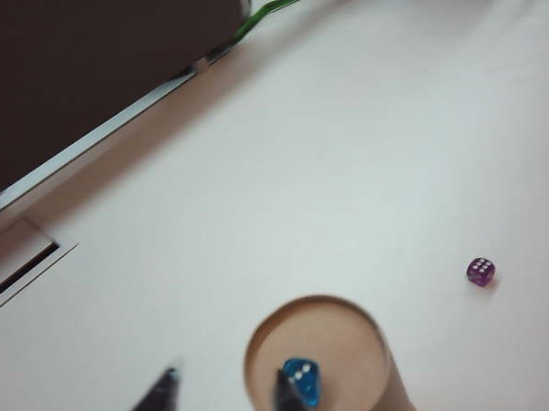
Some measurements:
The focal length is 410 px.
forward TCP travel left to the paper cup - 5.0 cm
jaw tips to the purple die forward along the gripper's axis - 13.8 cm
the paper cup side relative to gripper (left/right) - right
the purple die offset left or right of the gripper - 13.6 cm to the right
